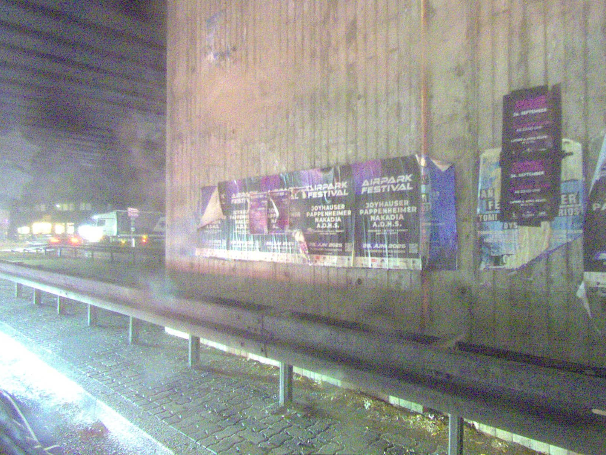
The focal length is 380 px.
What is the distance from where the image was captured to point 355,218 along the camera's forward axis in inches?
123

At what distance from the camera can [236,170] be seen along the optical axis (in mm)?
4161

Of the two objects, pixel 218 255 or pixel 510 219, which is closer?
pixel 510 219

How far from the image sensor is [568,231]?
2130mm

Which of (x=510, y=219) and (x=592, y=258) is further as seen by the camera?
(x=510, y=219)

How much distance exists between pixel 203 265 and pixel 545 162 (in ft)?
11.8

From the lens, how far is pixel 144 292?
8804 millimetres

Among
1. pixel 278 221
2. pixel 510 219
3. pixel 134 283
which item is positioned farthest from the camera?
pixel 134 283

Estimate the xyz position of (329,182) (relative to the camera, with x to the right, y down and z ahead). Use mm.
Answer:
(232, -383, 3277)

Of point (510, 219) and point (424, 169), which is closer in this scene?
point (510, 219)

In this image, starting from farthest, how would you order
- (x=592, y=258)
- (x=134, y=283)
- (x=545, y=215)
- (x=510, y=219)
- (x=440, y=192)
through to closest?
(x=134, y=283)
(x=440, y=192)
(x=510, y=219)
(x=545, y=215)
(x=592, y=258)

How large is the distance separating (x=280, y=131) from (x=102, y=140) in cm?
1374

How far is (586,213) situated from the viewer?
2.07 metres

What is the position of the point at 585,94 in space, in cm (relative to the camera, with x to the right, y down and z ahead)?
(160, -73, 207)

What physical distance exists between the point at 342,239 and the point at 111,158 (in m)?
18.2

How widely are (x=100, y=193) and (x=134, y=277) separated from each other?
171 feet

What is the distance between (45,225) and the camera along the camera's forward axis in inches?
2396

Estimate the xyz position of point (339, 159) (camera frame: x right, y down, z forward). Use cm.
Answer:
(32, -57, 325)

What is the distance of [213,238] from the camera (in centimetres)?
441

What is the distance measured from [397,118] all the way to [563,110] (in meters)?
1.09

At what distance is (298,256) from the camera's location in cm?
353

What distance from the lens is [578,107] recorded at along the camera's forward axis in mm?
2095

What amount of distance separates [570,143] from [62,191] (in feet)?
228
